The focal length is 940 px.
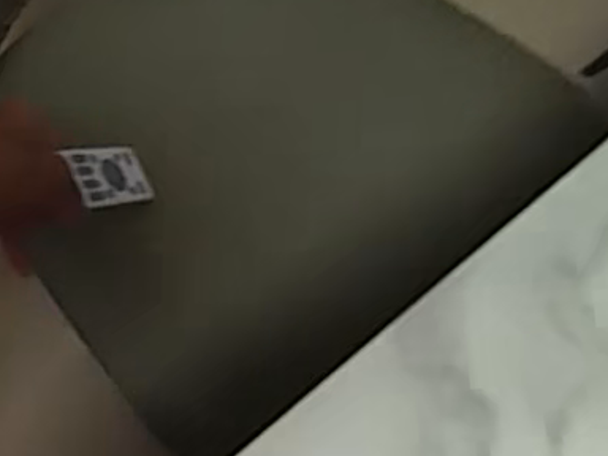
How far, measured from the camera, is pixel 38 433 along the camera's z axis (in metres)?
0.84

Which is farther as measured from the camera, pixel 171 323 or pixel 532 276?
pixel 171 323

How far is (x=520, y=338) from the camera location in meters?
0.39

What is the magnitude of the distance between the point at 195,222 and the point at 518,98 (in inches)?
10.86

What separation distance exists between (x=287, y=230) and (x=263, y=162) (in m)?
0.06

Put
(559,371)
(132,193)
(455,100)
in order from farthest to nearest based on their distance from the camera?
1. (455,100)
2. (132,193)
3. (559,371)

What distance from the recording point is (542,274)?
0.40 m

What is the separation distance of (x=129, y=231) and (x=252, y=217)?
0.350 feet

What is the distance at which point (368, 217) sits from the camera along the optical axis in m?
0.80

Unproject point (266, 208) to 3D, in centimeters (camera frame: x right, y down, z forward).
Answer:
(-3.2, -1.7, 79.7)

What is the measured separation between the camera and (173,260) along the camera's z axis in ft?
2.63

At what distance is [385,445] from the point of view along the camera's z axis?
1.210 ft

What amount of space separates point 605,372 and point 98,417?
56.0 cm

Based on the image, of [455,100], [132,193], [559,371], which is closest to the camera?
[559,371]

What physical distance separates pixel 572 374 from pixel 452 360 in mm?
47

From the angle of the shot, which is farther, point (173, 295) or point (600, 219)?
point (173, 295)

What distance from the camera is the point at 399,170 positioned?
78.5 cm

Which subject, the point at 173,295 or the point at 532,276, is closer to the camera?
the point at 532,276

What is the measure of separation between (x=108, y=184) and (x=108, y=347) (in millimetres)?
231

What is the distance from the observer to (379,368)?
14.96 inches

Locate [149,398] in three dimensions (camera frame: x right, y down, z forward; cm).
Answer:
(-13.1, 14.4, 79.0)

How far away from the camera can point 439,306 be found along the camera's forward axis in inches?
15.41

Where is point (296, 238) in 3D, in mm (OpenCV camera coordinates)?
(-7, 8, 800)
